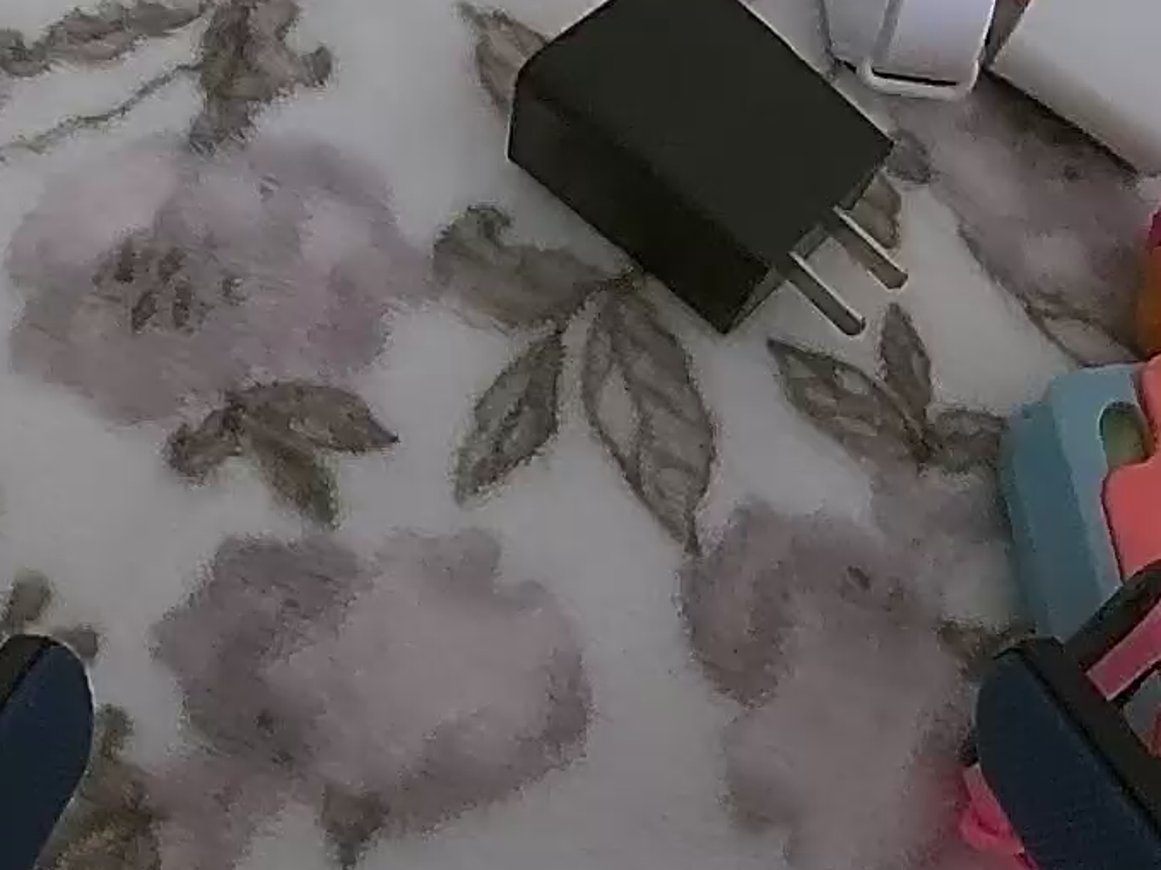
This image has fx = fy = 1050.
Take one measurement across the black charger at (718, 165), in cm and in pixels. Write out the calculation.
True size ≈ 4.5 cm
Endpoints: (635, 266), (806, 61)
Apparent size = √((806 − 635)² + (266 − 61)²) = 267 px
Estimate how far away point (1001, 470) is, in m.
0.16
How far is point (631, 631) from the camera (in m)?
0.15
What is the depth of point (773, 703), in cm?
15.1
